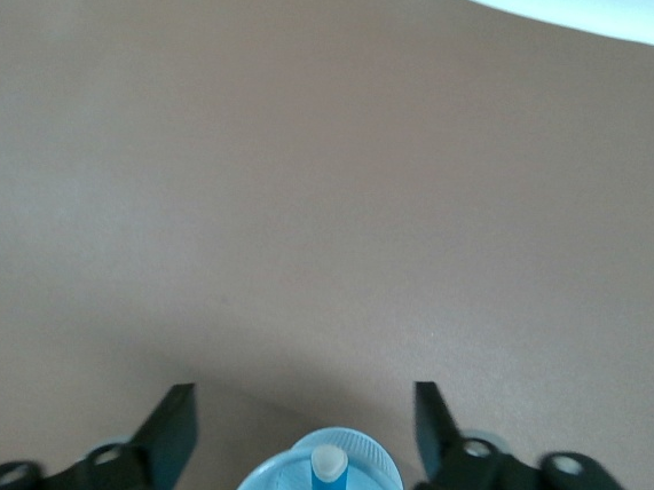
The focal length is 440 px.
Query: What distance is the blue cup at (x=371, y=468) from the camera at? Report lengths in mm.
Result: 217
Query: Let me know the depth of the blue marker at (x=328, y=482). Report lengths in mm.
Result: 178
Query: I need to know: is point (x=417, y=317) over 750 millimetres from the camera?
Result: no
